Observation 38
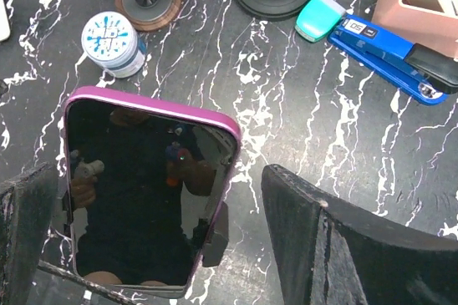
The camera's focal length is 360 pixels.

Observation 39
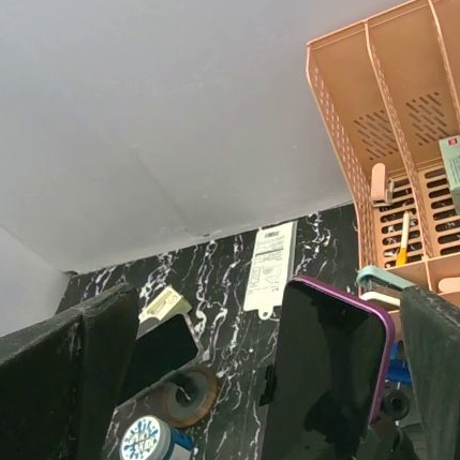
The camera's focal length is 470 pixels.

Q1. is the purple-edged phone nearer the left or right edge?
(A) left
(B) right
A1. (B) right

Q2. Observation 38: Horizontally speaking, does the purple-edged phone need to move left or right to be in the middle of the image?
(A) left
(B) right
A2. (B) right

